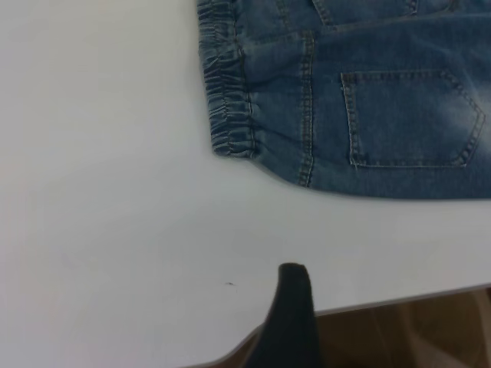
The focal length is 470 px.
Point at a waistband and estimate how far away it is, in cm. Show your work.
Location: (220, 51)
Edges: (205, 81), (244, 75)
Span in pixels = √((244 − 205)² + (81 − 75)²) = 39 px
Physical span ≈ 4.0 cm
Distance = focal length × physical span / span in pixels = 470 × 4.0 / 39 = 48.2 cm
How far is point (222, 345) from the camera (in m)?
0.368
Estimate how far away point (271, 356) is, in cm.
8.4
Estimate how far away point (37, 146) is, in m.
0.465
